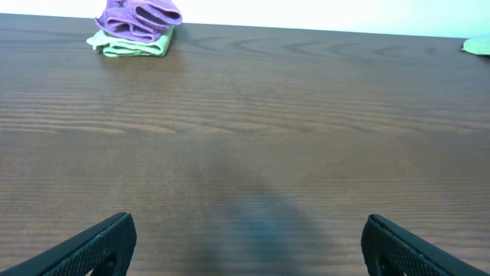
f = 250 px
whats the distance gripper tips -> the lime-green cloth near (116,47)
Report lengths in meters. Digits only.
0.432
